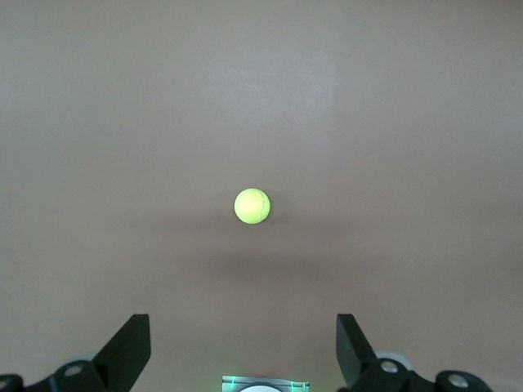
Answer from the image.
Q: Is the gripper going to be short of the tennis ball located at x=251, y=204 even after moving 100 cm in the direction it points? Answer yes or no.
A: no
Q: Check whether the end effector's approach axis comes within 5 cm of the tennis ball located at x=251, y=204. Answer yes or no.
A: yes
